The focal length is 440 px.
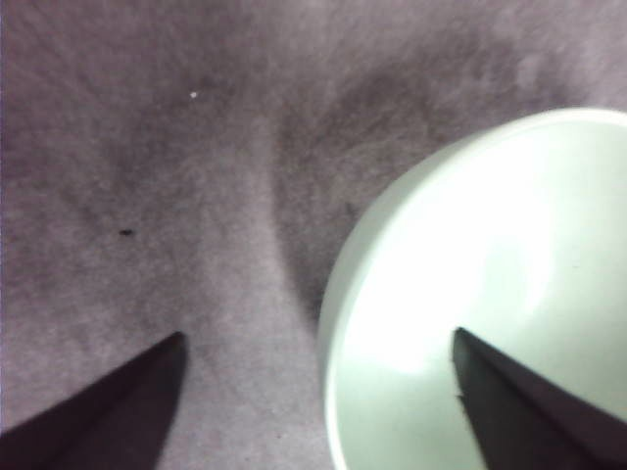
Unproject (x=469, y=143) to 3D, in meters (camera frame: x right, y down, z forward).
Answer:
(0.034, -0.021, 0.103)

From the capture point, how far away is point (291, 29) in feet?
0.457

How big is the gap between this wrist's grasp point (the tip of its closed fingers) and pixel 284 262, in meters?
0.040

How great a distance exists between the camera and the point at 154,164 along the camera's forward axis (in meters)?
0.136

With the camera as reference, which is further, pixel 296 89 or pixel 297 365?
pixel 297 365

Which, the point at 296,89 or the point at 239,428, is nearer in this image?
the point at 296,89

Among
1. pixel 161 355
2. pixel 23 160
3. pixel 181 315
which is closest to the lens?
pixel 161 355

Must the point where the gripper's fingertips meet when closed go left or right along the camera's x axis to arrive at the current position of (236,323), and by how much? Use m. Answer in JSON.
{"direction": "left", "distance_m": 0.030}

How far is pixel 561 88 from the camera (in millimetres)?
171

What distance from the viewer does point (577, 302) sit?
175 mm

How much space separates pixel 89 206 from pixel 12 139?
0.087ft

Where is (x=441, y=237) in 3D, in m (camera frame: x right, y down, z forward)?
(0.046, 0.001, 0.168)

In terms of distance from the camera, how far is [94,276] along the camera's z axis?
138 millimetres

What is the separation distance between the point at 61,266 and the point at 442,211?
0.421 feet

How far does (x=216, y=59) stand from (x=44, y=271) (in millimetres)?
82

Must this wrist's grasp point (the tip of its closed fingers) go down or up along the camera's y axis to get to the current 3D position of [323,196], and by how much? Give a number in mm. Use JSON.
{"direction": "up", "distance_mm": 43}

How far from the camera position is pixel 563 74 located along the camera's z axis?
170 millimetres

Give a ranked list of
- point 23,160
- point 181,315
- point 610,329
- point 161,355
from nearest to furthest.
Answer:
point 161,355, point 23,160, point 181,315, point 610,329

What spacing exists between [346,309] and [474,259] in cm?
9.3

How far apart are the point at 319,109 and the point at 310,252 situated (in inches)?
1.92

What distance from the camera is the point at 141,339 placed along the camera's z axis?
5.77 inches

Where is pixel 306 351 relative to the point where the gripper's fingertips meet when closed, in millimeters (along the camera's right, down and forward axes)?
(-6, 13, 41)

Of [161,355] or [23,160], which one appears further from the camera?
[23,160]

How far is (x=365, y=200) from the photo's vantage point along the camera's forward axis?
15.9cm

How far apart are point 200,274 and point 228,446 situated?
2.64 inches

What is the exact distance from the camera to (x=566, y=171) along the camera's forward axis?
5.76 inches

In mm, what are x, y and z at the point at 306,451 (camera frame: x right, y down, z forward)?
(-6, 85, 174)
